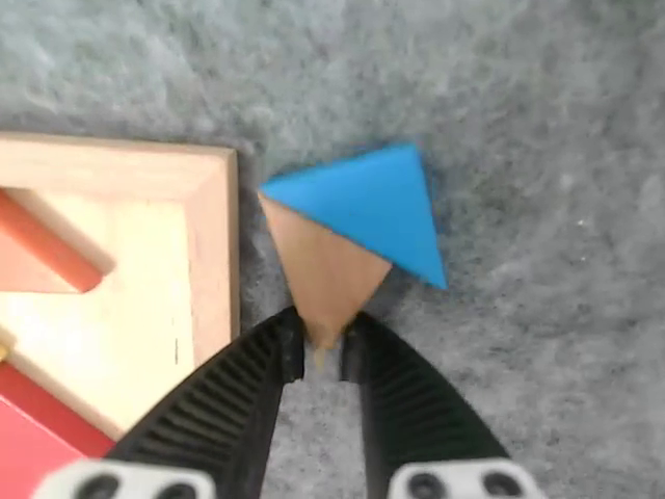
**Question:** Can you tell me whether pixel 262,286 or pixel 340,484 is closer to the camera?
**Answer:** pixel 262,286

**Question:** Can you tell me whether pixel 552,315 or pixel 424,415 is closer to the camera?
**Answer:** pixel 424,415

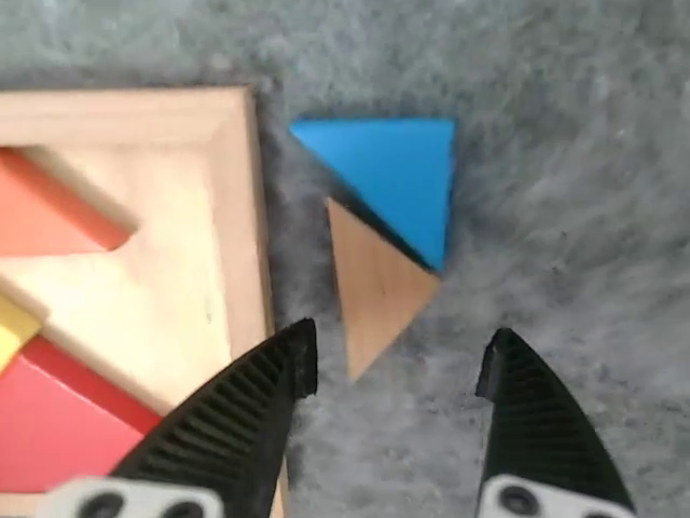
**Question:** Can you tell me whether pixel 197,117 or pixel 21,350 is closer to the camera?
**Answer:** pixel 197,117

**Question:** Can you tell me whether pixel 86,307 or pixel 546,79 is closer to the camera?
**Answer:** pixel 546,79

